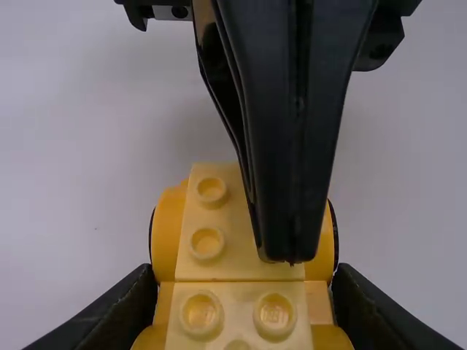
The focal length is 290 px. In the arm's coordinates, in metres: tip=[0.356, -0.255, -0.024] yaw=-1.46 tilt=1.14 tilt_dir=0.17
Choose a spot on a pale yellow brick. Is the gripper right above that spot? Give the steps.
Pale yellow brick: at (222, 249)
Going straight down, the gripper lands at: (241, 281)
Gap right in the image ≈ -0.001 m
Gap up in the image ≈ -0.002 m
Image right, in the arm's axes = (cos(yaw), sin(yaw)) = (cos(-1.46), sin(-1.46)) = (0.111, -0.994)
Image up, in the arm's axes = (-sin(yaw), cos(yaw)) = (0.994, 0.111)
Move = gap right × image right + gap up × image up = -0.001 × (0.111, -0.994) + (-0.002) × (0.994, 0.111) = (-0.002, 0.001) m
Goal = tip + move = (0.356, -0.255) + (-0.002, 0.001) = (0.354, -0.254) m
Length of the move = √((-0.002)² + 0.001²) = 0.002 m
Lined up (within 0.02 m)? 0.002 < 0.02, so yes
